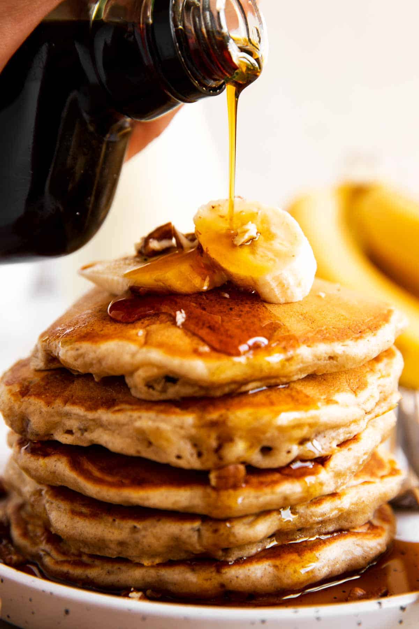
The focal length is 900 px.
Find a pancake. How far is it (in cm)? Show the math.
Pixel: (199, 529)
Endpoints: (48, 526), (397, 492)
Size in the image = √((397 − 48)² + (526 − 492)²) = 351 px
True size ≈ 9.4 cm
Distance from the camera = focal length × true size / size in the image = 900 × 9.4 / 351 = 24.1 cm
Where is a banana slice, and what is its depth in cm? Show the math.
Pixel: (257, 249)
Endpoints: (200, 209), (311, 284)
Size in the image = √((311 − 200)² + (284 − 209)²) = 134 px
True size ≈ 3.8 cm
Distance from the camera = focal length × true size / size in the image = 900 × 3.8 / 134 = 25.5 cm
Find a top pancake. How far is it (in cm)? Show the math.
Pixel: (215, 362)
Endpoints: (34, 352), (401, 327)
Size in the image = √((401 − 34)² + (352 − 327)²) = 368 px
True size ≈ 9.7 cm
Distance from the camera = focal length × true size / size in the image = 900 × 9.7 / 368 = 23.7 cm
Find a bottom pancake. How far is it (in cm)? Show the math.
Pixel: (206, 572)
Endpoints: (30, 559), (385, 550)
Size in the image = √((385 − 30)² + (559 − 550)²) = 355 px
True size ≈ 9.6 cm
Distance from the camera = focal length × true size / size in the image = 900 × 9.6 / 355 = 24.3 cm
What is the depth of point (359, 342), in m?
0.244
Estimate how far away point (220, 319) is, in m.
0.239
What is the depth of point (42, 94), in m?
0.254
